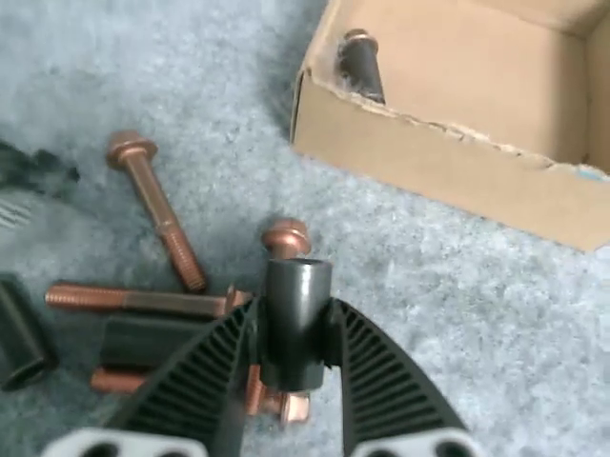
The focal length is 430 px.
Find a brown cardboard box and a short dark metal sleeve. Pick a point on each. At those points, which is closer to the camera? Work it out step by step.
Brown cardboard box: pixel (494, 114), depth ≈ 24.4 cm
Short dark metal sleeve: pixel (297, 283), depth ≈ 11.6 cm
Depths: 11.6 < 24.4
Closer: short dark metal sleeve
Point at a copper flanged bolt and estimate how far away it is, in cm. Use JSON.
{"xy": [132, 151], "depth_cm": 18.5}
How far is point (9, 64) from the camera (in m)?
0.203
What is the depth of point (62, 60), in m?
0.210
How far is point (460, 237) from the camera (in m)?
0.205
